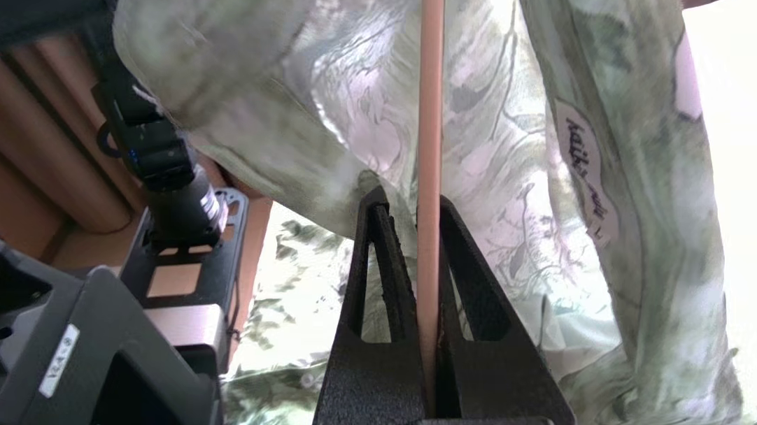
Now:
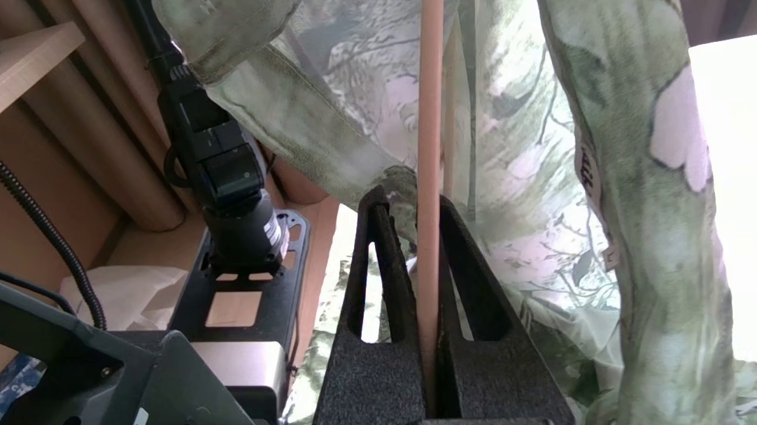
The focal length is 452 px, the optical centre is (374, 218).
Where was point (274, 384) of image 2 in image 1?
[214, 343]
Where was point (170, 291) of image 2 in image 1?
hidden
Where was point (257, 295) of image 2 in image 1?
[197, 266]
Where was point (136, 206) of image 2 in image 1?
[79, 208]
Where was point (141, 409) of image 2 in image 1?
[71, 325]
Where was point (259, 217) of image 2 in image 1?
[195, 191]
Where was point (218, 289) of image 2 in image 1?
[159, 263]
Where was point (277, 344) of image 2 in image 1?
[217, 306]
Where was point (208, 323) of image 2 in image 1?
[150, 294]
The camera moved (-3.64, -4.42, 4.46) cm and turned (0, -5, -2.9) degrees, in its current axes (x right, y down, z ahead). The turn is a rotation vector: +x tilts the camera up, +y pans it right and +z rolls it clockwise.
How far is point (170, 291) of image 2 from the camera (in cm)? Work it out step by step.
Same point in image 1: hidden, so can't triangulate
Depth by eye ≈ 145.0 cm
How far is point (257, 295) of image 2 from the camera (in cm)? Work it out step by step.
Same point in image 1: (197, 266)
Lens distortion: small
Corrected for the turn = (197, 266) rotated by (0, 5, 2.9) degrees = (239, 257)
Parallax in y = 257 − 295 = -38 px
Pixels from centre = 257 − 218 = 39 px
Depth = (focal length × move down − pixels from centre × move ahead) / parallax = (452 × (-4.42) − 39 × 4.46) / (-38) = (-1997.84 − 173.94) / (-38) = -2171.78 / (-38) = 57.2 cm
